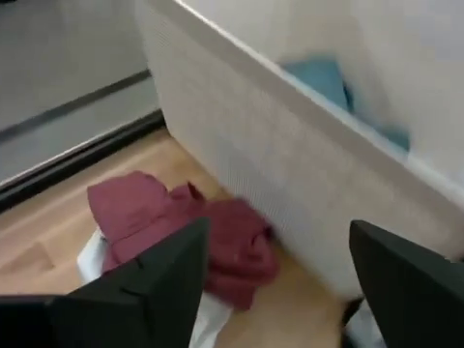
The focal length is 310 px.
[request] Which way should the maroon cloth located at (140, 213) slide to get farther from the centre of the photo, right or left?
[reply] left
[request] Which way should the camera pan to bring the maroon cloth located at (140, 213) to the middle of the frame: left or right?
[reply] left
